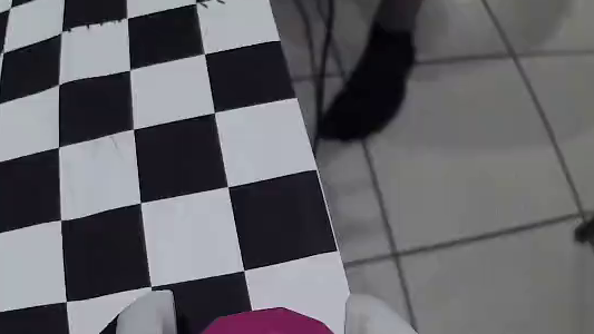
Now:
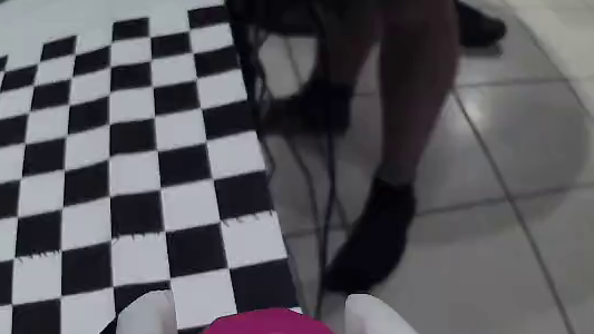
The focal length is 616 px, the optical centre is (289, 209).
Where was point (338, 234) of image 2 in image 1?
[335, 80]
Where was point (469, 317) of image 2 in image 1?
[471, 171]
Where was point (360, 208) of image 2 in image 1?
[358, 52]
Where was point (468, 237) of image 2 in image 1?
[469, 89]
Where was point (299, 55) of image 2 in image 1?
out of view
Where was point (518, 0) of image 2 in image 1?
out of view
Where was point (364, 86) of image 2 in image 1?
out of view
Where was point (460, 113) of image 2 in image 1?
out of view
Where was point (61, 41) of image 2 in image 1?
out of view
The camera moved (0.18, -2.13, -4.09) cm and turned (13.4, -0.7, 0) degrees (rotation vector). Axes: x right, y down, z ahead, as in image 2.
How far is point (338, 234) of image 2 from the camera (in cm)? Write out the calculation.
Match in image 1: (335, 80)
Lens distortion: small
Without the rotation = (335, 80) rotated by (-13.4, 0.7, 0) degrees = (342, 226)
Disparity in y = 226 - 234 = -8 px, too small to triangulate
Depth by eye ≈ 107.0 cm
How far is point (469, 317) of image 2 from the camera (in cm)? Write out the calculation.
Match in image 1: (471, 171)
Lens distortion: too large to triangulate
Depth by eye ≈ 97.1 cm
